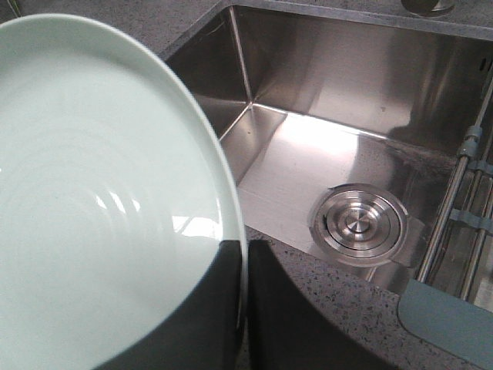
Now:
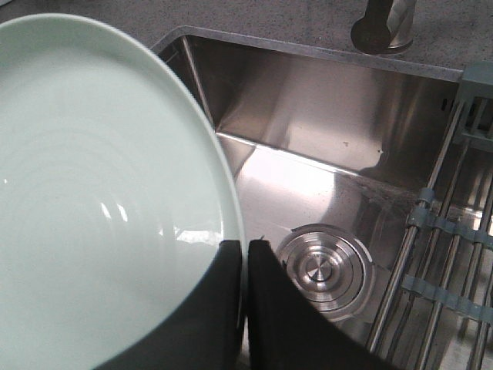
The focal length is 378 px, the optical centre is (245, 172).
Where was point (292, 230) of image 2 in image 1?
[329, 189]
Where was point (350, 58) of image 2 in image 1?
[394, 21]
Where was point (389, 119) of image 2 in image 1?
[426, 81]
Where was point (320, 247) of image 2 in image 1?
[358, 203]
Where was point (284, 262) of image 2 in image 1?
[324, 216]
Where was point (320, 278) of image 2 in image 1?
[358, 230]
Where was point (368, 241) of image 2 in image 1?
[402, 198]
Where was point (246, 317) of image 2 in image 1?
on the gripper
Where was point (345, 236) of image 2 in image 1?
[381, 194]
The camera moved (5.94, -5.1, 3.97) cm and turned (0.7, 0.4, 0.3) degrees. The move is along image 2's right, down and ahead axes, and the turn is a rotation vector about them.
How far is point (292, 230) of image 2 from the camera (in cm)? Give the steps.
Match in image 1: (329, 189)
Lens distortion: small
Without the rotation = (329, 189) rotated by (-0.7, -0.4, -0.3) degrees = (326, 193)
Disparity in y = 193 - 230 = -37 px
Pixels from centre = 193 - 172 = 21 px
Depth = (focal length * move down - pixels from centre * move ahead) / disparity = (378 * (-5.1) - 21 * 3.97) / (-37) = (-1927.8 - 83.37) / (-37) = -2011.17 / (-37) = 54.4 cm
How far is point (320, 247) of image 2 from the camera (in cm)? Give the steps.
Match in image 1: (358, 203)
Lens distortion: small
Without the rotation = (358, 203) rotated by (-0.7, -0.4, -0.3) degrees = (355, 207)
Disparity in y = 207 - 247 = -40 px
Pixels from centre = 207 - 172 = 35 px
Depth = (focal length * move down - pixels from centre * move ahead) / disparity = (378 * (-5.1) - 35 * 3.97) / (-40) = (-1927.8 - 138.95) / (-40) = -2066.75 / (-40) = 51.7 cm
